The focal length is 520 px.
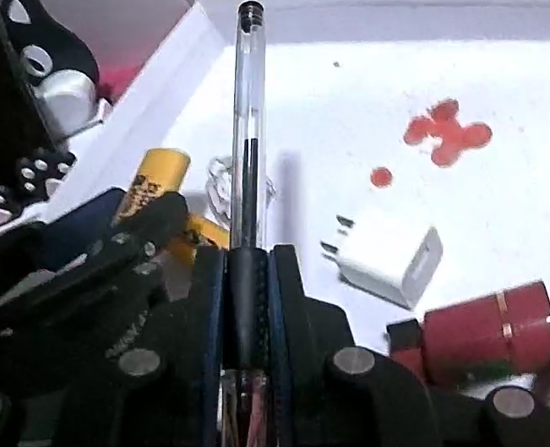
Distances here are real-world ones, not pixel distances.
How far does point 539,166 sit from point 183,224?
14.7 centimetres

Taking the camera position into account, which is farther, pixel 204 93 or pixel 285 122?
pixel 204 93

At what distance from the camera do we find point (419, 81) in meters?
0.245

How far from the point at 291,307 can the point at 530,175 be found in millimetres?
139

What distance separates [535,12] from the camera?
209 mm

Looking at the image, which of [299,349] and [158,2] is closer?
[299,349]

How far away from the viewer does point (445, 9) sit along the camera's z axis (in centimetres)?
23.5

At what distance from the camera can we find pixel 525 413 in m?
0.070

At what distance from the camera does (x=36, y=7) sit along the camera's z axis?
29.7 centimetres

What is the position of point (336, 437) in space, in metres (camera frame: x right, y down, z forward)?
(0.009, 0.032, 0.073)

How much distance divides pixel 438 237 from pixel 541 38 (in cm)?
12.1

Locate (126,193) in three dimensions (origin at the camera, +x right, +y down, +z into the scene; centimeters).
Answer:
(-6.4, -1.2, 21.7)

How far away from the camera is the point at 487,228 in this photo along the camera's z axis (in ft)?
0.627

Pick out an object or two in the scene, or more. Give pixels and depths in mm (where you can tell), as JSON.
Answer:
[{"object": "clear pen", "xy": [249, 145]}, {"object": "white plug", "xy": [389, 251], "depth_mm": 176}]

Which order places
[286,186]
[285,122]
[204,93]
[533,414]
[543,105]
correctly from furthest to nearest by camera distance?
[204,93] > [285,122] > [286,186] > [543,105] > [533,414]

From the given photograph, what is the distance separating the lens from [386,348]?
18.5cm

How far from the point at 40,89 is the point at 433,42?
261 mm

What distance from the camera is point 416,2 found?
9.54 inches
